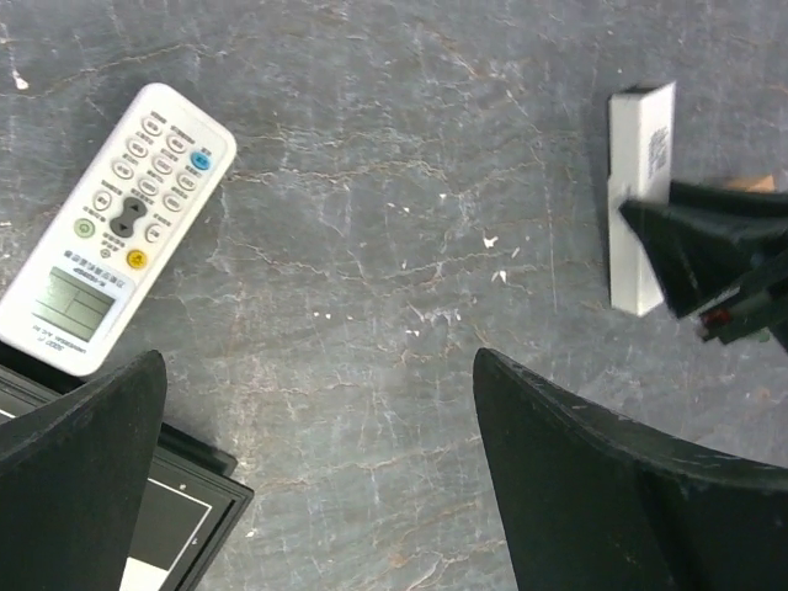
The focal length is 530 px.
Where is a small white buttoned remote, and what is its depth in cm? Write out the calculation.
Pixel: (79, 288)
Edges: (34, 356), (198, 108)
Size in pixels = √((198 - 34)² + (356 - 108)²) = 297 px
Real size ≈ 12.9 cm
Distance from the camera = focal length · real size / size in pixels = 530 · 12.9 / 297 = 23.0 cm
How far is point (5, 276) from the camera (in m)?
0.237
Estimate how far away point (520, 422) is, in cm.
11.4
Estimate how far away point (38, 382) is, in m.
0.230
